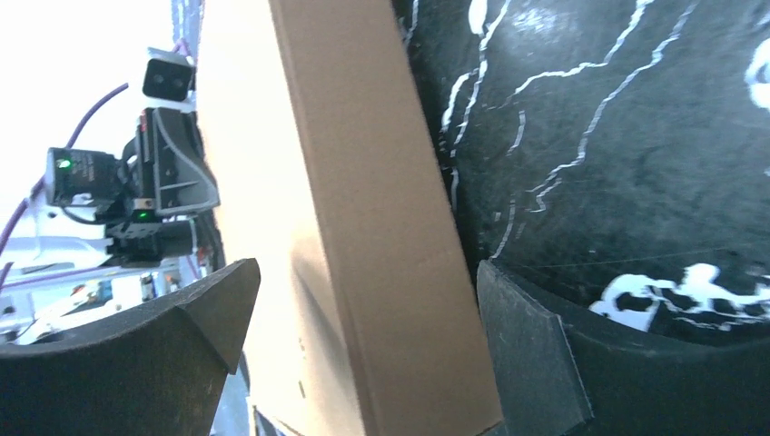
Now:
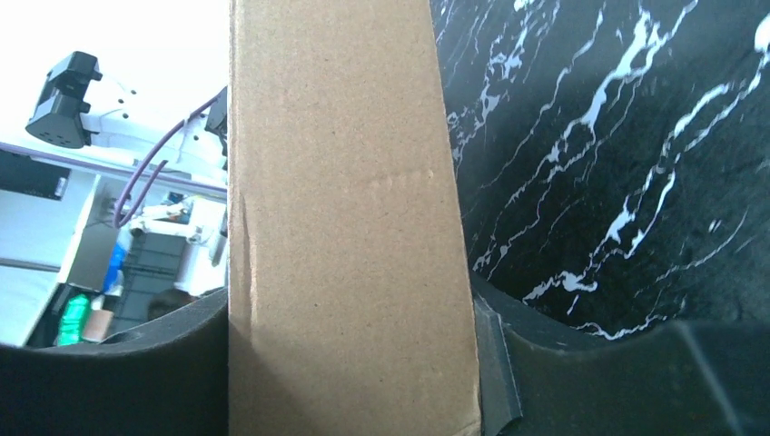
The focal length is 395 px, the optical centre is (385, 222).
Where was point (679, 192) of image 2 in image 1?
[463, 187]
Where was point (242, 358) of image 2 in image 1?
moved
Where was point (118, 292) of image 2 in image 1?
hidden
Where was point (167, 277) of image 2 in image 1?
hidden
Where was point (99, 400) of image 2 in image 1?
on the gripper
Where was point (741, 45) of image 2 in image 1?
[463, 32]
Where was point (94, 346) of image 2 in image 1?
on the gripper
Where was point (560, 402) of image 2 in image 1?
on the gripper
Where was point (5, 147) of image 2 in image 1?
out of view
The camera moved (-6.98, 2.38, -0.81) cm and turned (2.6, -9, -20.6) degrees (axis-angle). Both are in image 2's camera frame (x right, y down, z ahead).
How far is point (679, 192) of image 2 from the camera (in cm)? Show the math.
In image 1: (463, 187)
Lens distortion: small
With the camera's turn undone = (463, 187) rotated by (-2.6, 9, 20.6) degrees = (533, 246)
Shift in x = 533 - 679 = -146 px
Pixels from centre = 533 - 385 = 148 px
Depth = (focal length · move right - pixels from centre · move ahead) / shift = (395 · (-6.98) - 148 · (-0.81)) / (-146) = (-2757.1 - (-119.88)) / (-146) = -2637.22 / (-146) = 18.1 cm
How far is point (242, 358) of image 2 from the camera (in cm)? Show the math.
In image 1: it moved, so can't triangulate
Depth by eye ≈ 9.2 cm
